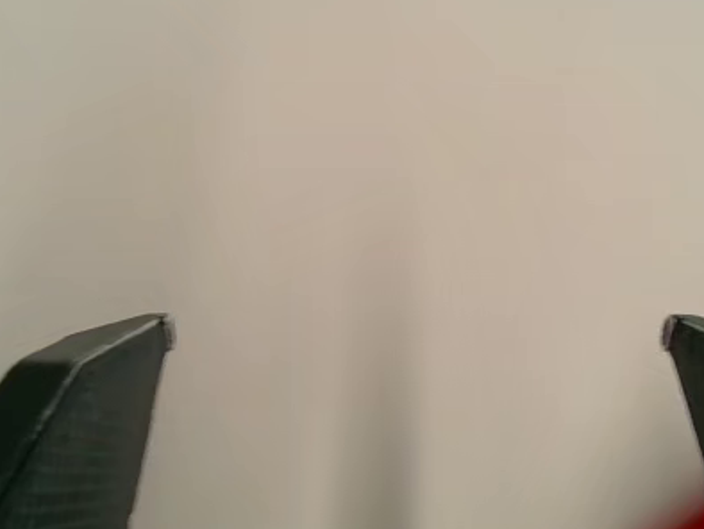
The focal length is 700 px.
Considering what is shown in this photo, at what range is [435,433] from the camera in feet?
0.537

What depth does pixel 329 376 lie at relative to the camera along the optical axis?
0.545 ft

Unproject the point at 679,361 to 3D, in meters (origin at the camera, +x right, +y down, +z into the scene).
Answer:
(0.046, 0.014, 0.097)

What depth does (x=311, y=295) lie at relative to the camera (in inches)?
6.90

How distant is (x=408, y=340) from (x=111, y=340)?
0.330 feet

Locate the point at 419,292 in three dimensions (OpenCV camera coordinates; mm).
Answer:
(17, 7, 180)

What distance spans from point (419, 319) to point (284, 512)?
57mm

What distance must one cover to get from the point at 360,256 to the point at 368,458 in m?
0.052

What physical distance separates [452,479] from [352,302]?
0.160ft

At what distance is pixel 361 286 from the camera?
0.179 m

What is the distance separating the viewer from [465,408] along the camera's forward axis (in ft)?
0.549

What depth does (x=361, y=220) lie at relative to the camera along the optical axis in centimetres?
18.8

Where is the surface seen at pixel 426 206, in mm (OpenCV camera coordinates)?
(21, -16, 193)

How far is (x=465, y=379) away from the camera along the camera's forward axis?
0.560 feet

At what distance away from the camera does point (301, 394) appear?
16.2 centimetres

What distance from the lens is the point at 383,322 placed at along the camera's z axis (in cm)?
17.5
